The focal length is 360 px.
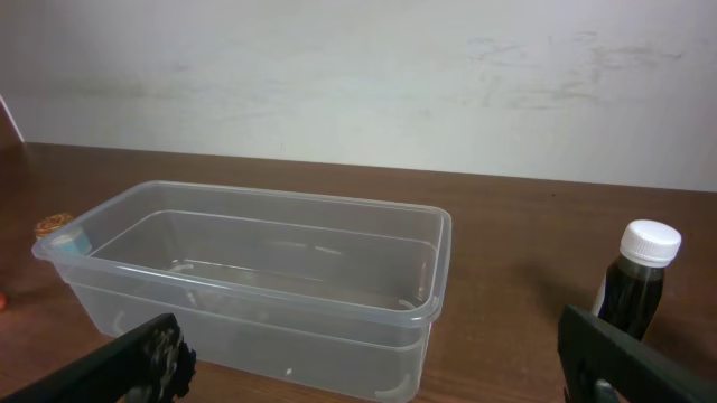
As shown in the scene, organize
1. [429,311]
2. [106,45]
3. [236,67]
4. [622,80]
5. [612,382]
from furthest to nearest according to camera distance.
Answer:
[106,45], [236,67], [622,80], [429,311], [612,382]

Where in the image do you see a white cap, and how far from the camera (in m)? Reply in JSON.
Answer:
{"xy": [651, 243], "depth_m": 0.242}

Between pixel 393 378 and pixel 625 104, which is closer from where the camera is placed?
pixel 393 378

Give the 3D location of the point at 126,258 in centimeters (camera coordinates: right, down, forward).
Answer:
(-22.5, 5.7, 35.5)

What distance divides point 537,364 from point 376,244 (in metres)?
0.161

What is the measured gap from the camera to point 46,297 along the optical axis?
1.254 ft

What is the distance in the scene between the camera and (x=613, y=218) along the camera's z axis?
18.47 inches

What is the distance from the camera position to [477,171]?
61.0 centimetres

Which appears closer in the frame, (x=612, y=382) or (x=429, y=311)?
(x=612, y=382)

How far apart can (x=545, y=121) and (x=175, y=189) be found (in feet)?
1.691

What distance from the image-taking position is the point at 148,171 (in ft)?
2.225

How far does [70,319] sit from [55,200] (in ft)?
1.105

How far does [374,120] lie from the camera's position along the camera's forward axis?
2.032 feet

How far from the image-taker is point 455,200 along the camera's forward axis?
529 mm

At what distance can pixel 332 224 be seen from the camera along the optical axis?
1.128ft

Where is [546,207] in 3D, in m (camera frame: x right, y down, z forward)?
(0.265, 0.010, 0.502)

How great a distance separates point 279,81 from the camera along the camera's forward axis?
63.6 centimetres

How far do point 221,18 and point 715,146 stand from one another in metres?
0.772
